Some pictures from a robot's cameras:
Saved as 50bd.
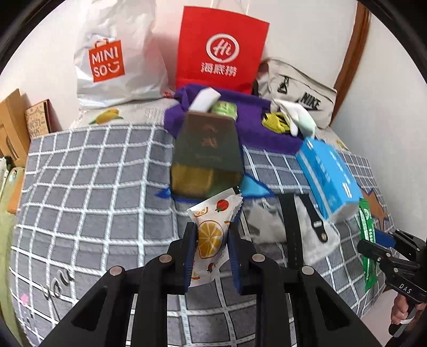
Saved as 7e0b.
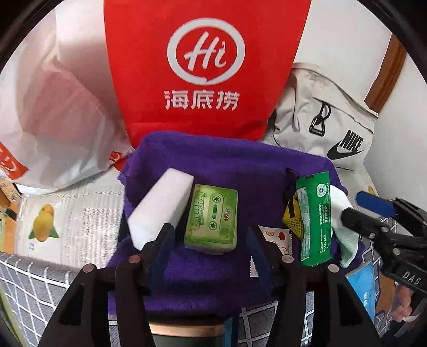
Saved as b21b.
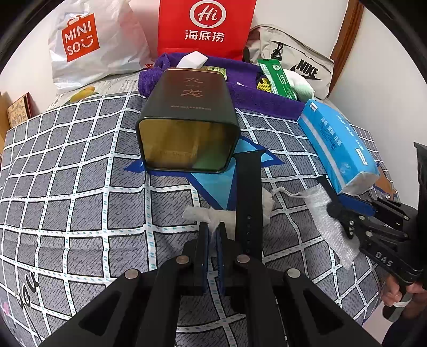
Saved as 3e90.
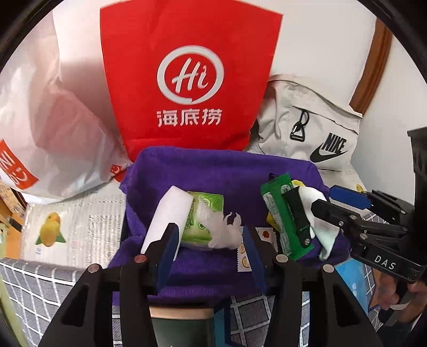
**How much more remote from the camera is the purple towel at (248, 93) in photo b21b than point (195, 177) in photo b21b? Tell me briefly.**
The gap is 2.3 inches.

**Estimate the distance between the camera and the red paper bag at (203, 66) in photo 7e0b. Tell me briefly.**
Estimated at 5.9 inches.

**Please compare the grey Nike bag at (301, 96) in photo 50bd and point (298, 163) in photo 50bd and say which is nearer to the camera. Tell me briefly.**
Should be point (298, 163) in photo 50bd.

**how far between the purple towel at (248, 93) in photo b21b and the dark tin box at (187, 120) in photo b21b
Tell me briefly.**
Somewhere around 6.2 inches.

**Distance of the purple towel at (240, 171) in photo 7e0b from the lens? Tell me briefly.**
Estimated at 9.6 inches.

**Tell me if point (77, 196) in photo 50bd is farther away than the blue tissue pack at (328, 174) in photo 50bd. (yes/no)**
No

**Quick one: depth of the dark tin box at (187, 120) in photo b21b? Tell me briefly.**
About 4.2 inches.

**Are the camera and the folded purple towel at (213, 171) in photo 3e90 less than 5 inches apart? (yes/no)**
No

